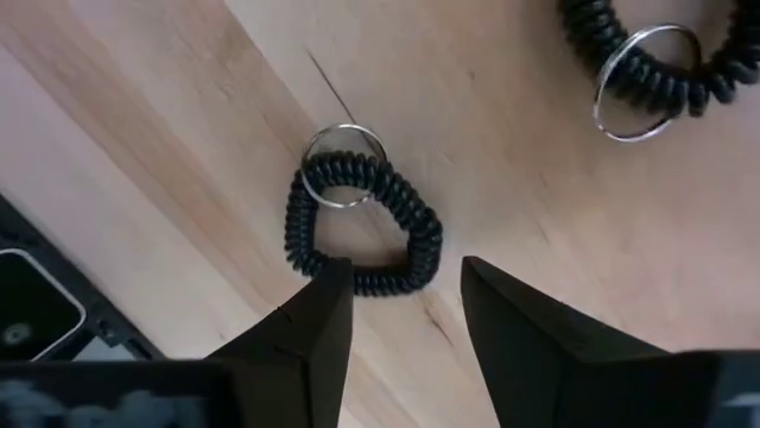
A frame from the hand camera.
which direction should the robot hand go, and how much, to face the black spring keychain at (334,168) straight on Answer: 0.023 metres to the left, 0.028 metres up
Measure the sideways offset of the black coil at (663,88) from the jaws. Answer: 0.049 metres to the right
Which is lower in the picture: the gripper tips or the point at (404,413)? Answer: the point at (404,413)
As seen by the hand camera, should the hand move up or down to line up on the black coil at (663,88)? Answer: up
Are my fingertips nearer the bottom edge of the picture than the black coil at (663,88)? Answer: yes
